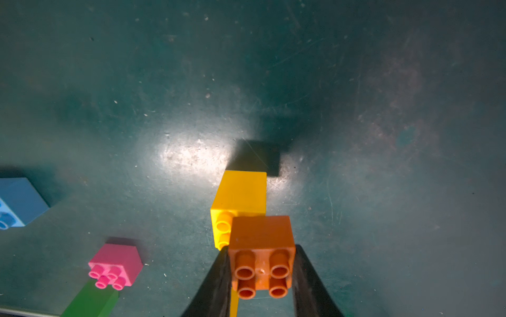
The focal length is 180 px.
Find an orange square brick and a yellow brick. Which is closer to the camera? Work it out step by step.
Orange square brick: pixel (262, 245), depth ≈ 8.3 cm
Yellow brick: pixel (241, 195), depth ≈ 11.0 cm
Compare the depths: 8.3 < 11.0
Closer: orange square brick
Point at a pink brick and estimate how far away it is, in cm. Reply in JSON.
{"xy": [115, 264], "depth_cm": 16.3}
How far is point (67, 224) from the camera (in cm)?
17.1
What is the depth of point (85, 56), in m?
0.11
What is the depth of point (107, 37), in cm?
10.2
